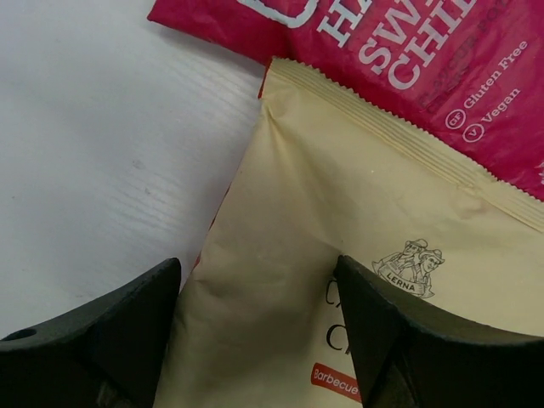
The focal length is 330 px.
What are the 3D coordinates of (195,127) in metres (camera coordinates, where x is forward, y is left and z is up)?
(0.150, 0.037, 0.036)

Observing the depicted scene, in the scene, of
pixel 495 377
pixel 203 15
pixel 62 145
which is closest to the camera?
pixel 495 377

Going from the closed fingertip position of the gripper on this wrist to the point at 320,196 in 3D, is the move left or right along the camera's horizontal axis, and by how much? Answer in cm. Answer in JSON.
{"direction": "right", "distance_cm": 2.6}

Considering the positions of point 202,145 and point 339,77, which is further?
point 202,145

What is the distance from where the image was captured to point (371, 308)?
0.099 m

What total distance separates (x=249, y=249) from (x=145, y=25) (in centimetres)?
10.6

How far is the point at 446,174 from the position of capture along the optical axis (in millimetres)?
142

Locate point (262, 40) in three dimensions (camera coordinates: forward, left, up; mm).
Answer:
(124, 6, 63)

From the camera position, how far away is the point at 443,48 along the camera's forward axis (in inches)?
4.69

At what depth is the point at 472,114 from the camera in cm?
12.9

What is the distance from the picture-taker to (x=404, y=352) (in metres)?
0.076

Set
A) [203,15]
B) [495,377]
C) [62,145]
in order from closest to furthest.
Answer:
[495,377]
[203,15]
[62,145]

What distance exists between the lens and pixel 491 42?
11.9 centimetres

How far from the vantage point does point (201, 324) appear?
13.4cm

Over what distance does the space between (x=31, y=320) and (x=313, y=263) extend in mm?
141

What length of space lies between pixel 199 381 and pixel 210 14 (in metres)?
0.145

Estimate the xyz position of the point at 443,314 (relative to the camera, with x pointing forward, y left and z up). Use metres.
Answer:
(0.083, -0.042, -0.027)

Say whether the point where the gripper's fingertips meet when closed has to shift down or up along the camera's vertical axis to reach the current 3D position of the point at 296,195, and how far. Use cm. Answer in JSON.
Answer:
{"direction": "up", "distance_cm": 2.9}

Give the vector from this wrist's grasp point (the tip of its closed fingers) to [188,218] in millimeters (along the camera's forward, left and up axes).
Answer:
(9, 34, 19)

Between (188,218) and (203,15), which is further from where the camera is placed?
(188,218)

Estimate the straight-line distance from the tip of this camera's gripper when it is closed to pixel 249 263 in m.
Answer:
0.013

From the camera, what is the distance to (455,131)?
13.2cm

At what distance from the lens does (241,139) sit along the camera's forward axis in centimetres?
15.2

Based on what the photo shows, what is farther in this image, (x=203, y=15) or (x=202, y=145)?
(x=202, y=145)

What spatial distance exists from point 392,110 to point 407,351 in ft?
0.304

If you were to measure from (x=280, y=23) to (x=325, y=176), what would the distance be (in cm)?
6.0
